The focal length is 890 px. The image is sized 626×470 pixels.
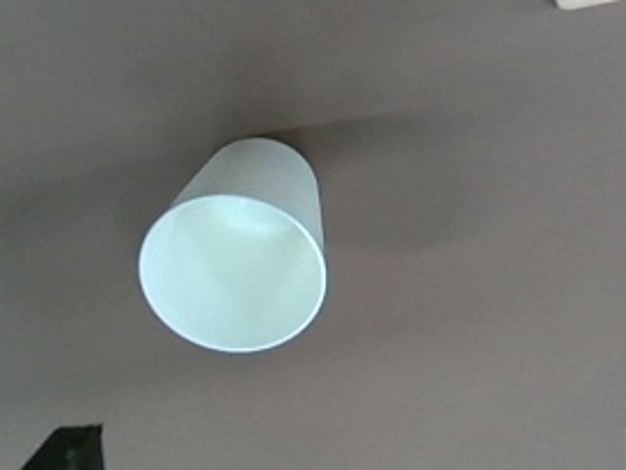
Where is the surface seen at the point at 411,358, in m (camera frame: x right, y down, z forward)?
(0.054, 0.066, 0.491)

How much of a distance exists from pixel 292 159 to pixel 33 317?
0.567 feet

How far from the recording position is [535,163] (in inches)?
16.83

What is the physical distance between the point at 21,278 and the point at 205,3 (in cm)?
18.0

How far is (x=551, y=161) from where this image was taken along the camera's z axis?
426 millimetres

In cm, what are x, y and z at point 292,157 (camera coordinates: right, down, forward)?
(-0.9, -3.7, 42.6)

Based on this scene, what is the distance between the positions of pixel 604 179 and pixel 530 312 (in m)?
0.085

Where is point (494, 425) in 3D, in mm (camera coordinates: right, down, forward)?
(103, 106, 508)

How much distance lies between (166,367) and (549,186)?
0.228 m

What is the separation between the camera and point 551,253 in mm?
451

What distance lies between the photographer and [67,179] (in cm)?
45.5

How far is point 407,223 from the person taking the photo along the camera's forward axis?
1.479 ft

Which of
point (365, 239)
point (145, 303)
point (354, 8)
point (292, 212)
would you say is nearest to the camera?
point (292, 212)

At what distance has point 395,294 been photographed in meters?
0.471

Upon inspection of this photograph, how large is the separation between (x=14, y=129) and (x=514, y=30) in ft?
0.798

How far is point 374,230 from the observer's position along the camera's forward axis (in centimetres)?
45.4

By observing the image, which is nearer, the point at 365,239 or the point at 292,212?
the point at 292,212

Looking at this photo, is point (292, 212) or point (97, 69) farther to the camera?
point (97, 69)

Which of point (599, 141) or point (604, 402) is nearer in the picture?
point (599, 141)

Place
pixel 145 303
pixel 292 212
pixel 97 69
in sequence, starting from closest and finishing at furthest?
pixel 292 212 → pixel 97 69 → pixel 145 303

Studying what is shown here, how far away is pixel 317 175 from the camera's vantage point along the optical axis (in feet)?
1.451

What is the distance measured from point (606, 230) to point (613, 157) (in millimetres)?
41

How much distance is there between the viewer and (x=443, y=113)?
41.9 cm
